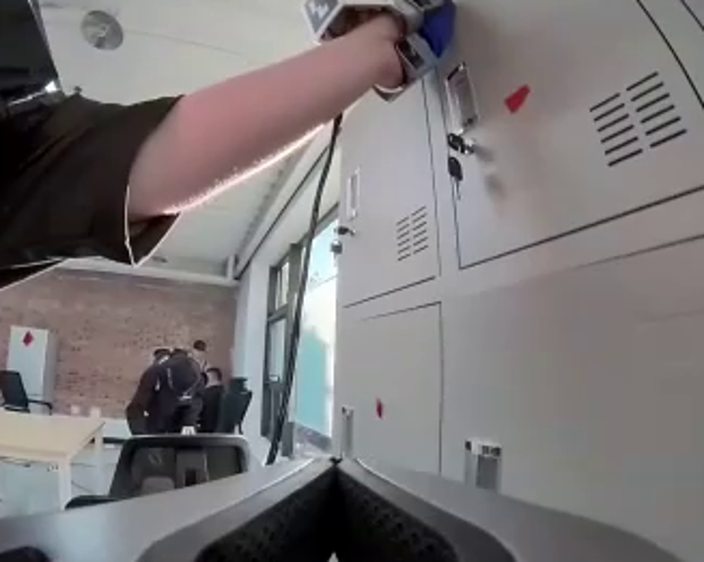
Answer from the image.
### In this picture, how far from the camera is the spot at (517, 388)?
That's 10.4 in.

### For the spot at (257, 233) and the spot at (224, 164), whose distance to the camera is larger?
I'd go with the spot at (257, 233).

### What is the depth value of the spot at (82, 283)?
About 143.0 in from the camera.

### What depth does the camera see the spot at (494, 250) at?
Looks like 12.4 in.

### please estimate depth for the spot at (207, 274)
Somewhere near 168.9 in.

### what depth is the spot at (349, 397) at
Around 20.8 in.

